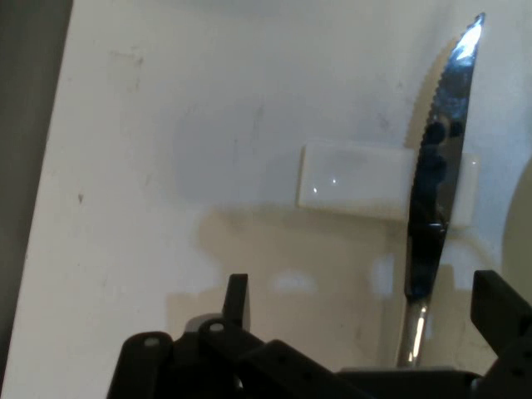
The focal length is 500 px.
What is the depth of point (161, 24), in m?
0.260
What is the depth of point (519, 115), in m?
0.221
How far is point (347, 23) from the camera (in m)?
0.238
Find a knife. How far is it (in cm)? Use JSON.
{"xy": [435, 184], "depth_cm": 21.3}
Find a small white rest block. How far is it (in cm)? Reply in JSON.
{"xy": [347, 178], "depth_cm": 22.7}
